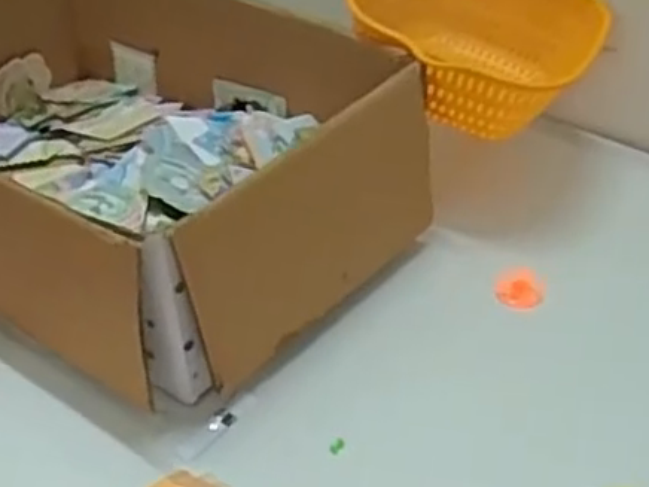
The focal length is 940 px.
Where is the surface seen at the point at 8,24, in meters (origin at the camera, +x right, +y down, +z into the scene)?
(-0.306, -0.212, 0.899)

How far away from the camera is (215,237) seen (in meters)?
0.584

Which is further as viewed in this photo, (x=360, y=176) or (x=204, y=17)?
(x=204, y=17)

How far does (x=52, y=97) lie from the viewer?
98.9cm

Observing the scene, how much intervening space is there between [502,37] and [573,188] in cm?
15.3

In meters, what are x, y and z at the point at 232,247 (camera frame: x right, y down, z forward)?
(-0.059, 0.003, 0.601)

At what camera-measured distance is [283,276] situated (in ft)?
2.120

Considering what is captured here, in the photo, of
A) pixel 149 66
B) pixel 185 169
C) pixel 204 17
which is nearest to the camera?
pixel 185 169

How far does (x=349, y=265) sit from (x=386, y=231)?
0.158 feet

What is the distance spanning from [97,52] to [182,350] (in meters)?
0.490

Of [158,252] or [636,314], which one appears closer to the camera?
[158,252]

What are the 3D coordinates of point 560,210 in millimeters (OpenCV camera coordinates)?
(207, -29, 843)

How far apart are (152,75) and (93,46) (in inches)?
3.27

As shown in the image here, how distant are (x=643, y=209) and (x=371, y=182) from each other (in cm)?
27.6

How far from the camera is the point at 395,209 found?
0.732m

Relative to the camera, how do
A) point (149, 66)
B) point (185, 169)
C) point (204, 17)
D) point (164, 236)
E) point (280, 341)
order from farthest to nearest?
point (149, 66)
point (204, 17)
point (185, 169)
point (280, 341)
point (164, 236)

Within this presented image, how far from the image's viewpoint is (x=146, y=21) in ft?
3.077

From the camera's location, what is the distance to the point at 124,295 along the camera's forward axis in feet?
1.848

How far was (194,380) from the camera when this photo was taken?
0.632 metres

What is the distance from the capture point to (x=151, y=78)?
0.966 meters

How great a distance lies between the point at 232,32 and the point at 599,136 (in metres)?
0.356

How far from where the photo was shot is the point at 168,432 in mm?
637

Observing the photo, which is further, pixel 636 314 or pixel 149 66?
pixel 149 66
